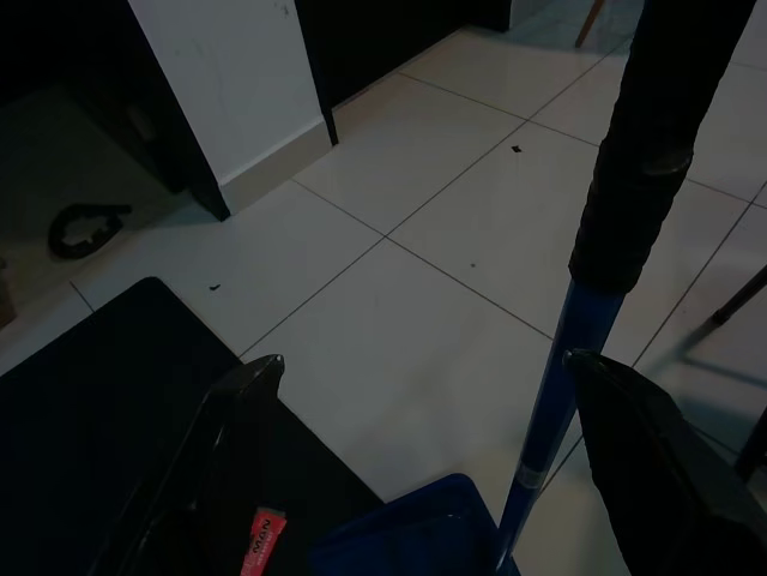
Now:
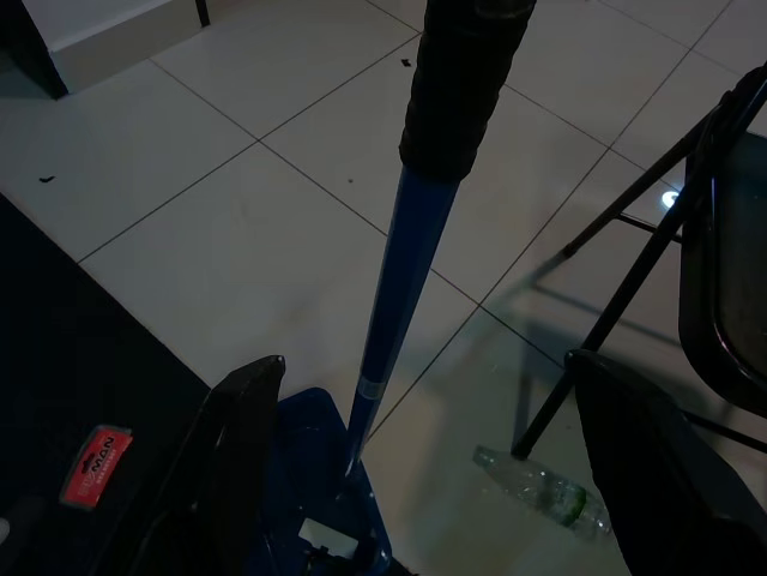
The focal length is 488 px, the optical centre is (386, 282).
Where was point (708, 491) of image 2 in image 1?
on the gripper
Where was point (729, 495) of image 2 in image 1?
on the gripper
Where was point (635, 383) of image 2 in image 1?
on the gripper
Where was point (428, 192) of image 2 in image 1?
moved
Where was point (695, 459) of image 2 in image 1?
on the gripper
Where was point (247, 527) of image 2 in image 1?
on the gripper
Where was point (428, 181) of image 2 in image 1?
moved
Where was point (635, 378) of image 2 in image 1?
on the gripper
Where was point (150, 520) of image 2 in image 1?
on the gripper
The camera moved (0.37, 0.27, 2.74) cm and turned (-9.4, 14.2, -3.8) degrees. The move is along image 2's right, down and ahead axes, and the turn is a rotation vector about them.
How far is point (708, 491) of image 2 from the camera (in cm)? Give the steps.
Match in image 1: it moves with the camera, so can't triangulate
Depth by eye ≈ 6.5 cm
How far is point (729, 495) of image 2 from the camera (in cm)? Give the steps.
Match in image 1: it moves with the camera, so can't triangulate
Depth by eye ≈ 6.5 cm
